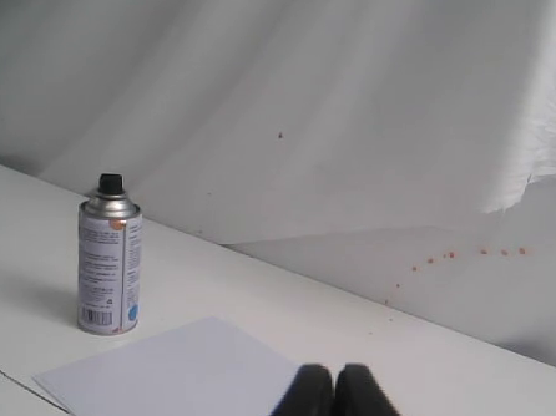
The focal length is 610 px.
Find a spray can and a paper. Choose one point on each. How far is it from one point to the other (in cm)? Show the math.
Spray can: pixel (110, 219), depth ~ 57.8 cm
Paper: pixel (177, 400), depth ~ 55.0 cm
Offset across the image ~ 17.8 cm
Depth offset = 57.8 - 55.0 = 2.8 cm
Total distance = sqrt(offset across the image**2 + depth offset**2) = sqrt(17.8**2 + 2.8**2) = 18.0 cm
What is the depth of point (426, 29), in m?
0.65
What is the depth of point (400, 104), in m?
0.69
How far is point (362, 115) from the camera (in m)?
0.72
